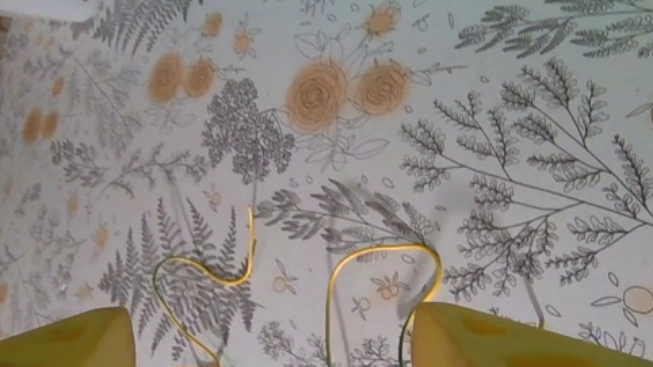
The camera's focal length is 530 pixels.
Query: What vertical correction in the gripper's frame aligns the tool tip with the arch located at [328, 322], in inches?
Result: down 4.4in
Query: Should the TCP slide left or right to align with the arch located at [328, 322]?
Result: right
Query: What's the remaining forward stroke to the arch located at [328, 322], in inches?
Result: 4.4in
